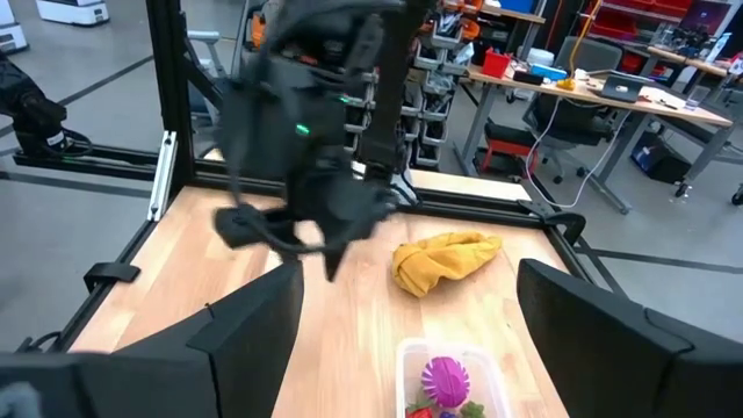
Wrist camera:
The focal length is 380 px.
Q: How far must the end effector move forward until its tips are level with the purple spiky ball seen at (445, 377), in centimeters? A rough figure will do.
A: It's 23 centimeters.
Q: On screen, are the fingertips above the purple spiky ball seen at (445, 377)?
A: Yes.
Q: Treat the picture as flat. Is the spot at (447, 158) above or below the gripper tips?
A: In the picture, the spot at (447, 158) is above the gripper tips.
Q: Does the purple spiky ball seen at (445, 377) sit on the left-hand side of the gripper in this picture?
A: no
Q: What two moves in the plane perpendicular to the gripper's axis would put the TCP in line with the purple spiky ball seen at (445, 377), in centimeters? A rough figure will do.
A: Move 7 centimeters right and 27 centimeters down.
